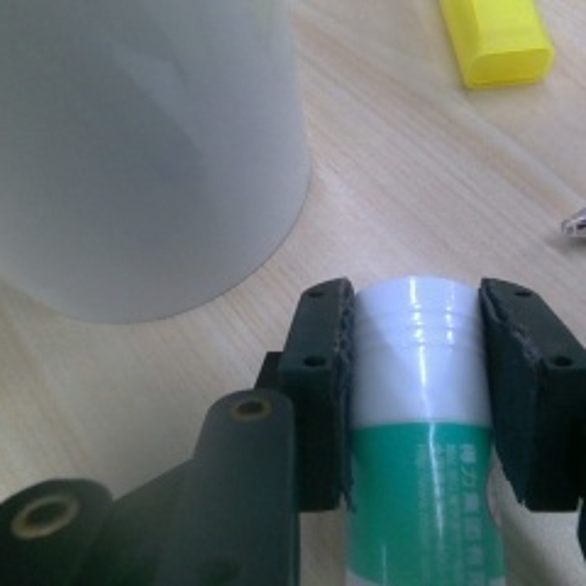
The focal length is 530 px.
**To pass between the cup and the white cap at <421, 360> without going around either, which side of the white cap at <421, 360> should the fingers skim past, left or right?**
Left

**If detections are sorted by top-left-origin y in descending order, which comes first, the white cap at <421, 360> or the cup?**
The white cap

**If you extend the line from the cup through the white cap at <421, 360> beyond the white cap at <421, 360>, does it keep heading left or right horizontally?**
Right

